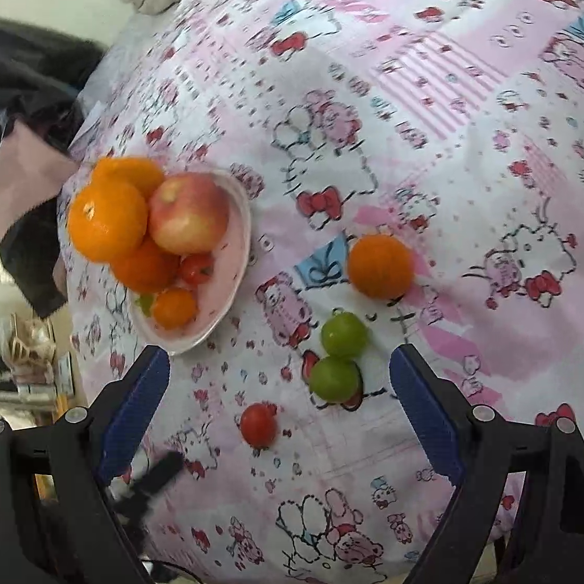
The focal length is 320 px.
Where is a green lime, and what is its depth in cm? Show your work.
Pixel: (342, 333)
Edge pixels: (320, 334), (367, 334)
Apparent size = 367 - 320 = 47 px
Actual size ≈ 3.2 cm
Distance from the camera = focal length * actual size / apparent size = 320 * 3.2 / 47 = 21.8 cm
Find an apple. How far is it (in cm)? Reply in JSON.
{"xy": [189, 208], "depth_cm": 27.5}
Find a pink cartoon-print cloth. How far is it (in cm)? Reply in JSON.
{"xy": [490, 91], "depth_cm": 17.6}
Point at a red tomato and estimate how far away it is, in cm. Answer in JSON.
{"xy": [258, 427], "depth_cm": 22.5}
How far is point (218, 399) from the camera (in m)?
0.275
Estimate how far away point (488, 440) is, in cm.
5.7
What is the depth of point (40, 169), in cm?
55.8
